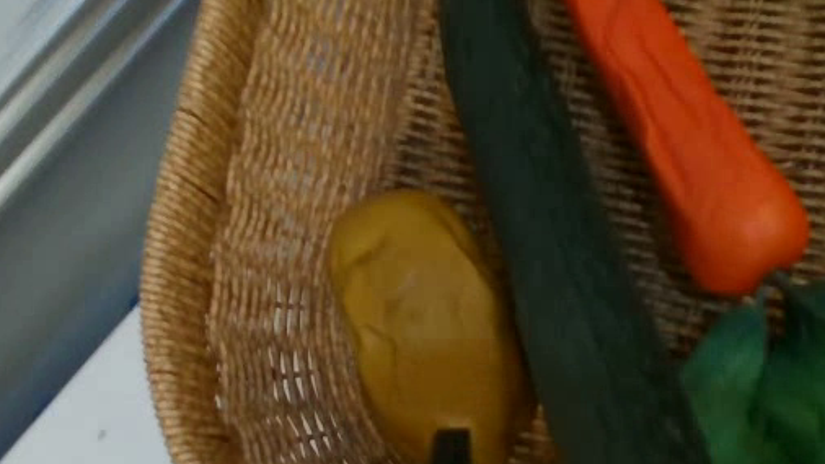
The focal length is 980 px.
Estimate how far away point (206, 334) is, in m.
0.320
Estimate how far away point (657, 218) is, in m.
0.345
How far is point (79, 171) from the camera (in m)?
0.434
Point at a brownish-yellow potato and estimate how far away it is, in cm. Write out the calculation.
Location: (416, 290)
Edge pixels: (355, 356), (507, 310)
Span in the image = √((507 - 355)² + (356 - 310)²) = 159 px
Physical span ≈ 4.8 cm
Distance from the camera = focal length × physical span / span in the image = 980 × 4.8 / 159 = 29.6 cm
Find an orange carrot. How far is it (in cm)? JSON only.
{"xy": [739, 217], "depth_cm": 29.8}
